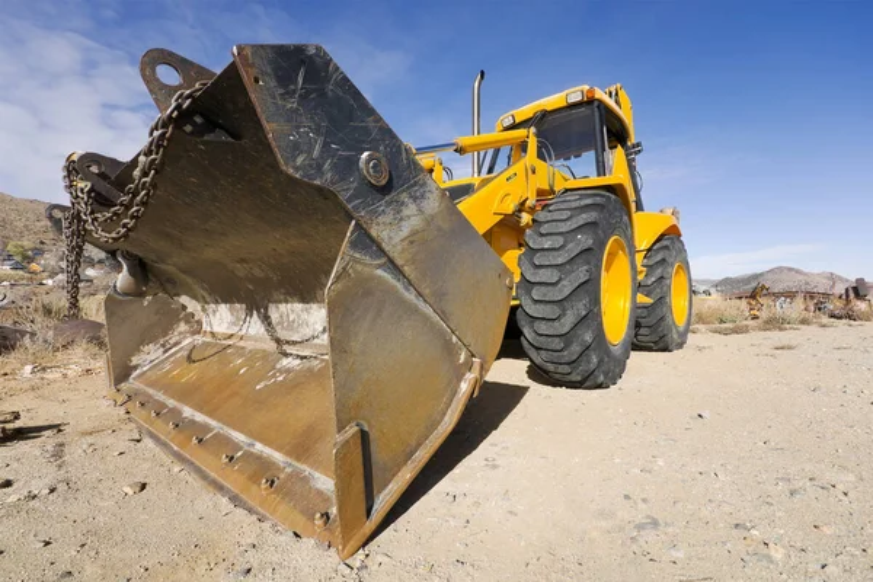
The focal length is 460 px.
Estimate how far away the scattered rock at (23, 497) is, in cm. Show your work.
Edges: (5, 501), (37, 493)
Actual size ≈ 14.1 cm
Apparent size = √((37 - 5)² + (501 - 493)²) = 33 px
Depth = focal length × actual size / apparent size = 460 × 14.1 / 33 = 196.5 cm
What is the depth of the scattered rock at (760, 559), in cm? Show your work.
Edges: (741, 558), (775, 561)
Actual size ≈ 10.5 cm
Apparent size = √((775 - 741)² + (561 - 558)²) = 34 px
Depth = focal length × actual size / apparent size = 460 × 10.5 / 34 = 142.1 cm
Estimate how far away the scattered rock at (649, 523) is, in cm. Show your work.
Edges: (633, 526), (661, 524)
Actual size ≈ 9.6 cm
Apparent size = √((661 - 633)² + (526 - 524)²) = 28 px
Depth = focal length × actual size / apparent size = 460 × 9.6 / 28 = 157.7 cm
